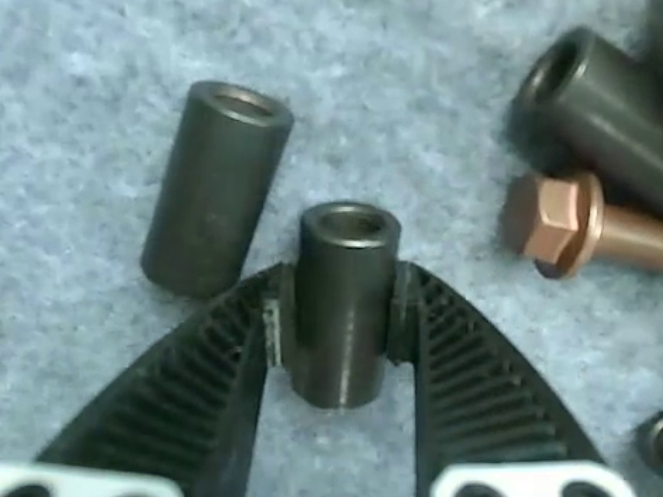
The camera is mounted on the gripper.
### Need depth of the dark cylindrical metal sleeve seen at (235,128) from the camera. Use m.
0.099 metres

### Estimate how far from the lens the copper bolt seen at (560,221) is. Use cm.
10.4 centimetres

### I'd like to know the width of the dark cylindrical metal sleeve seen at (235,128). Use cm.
1.7 centimetres

